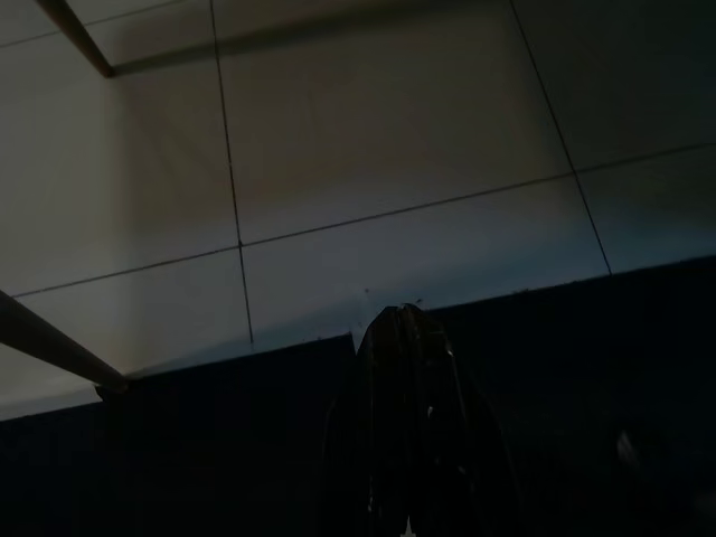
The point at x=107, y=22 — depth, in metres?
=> 0.894 metres
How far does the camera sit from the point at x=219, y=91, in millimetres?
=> 858 millimetres
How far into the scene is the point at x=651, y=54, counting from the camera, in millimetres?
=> 848 millimetres
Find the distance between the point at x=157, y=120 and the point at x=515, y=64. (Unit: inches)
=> 26.3 inches
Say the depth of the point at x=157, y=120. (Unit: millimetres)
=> 845 millimetres
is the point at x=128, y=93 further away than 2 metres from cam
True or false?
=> false
